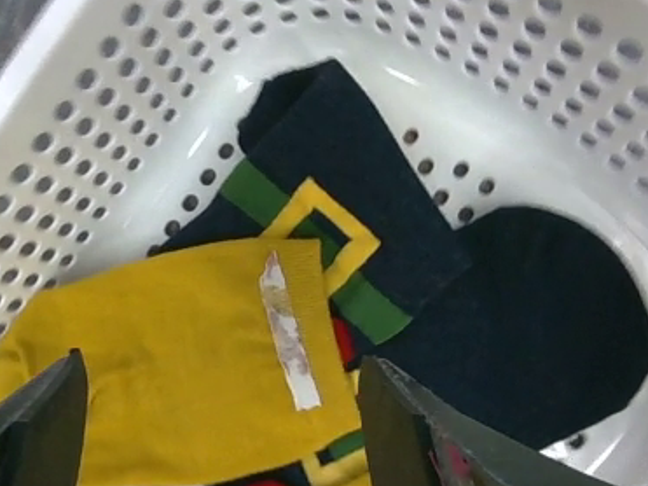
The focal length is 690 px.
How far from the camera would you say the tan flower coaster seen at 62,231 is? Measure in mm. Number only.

not in this picture

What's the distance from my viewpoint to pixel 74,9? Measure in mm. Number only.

182

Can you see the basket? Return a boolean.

true

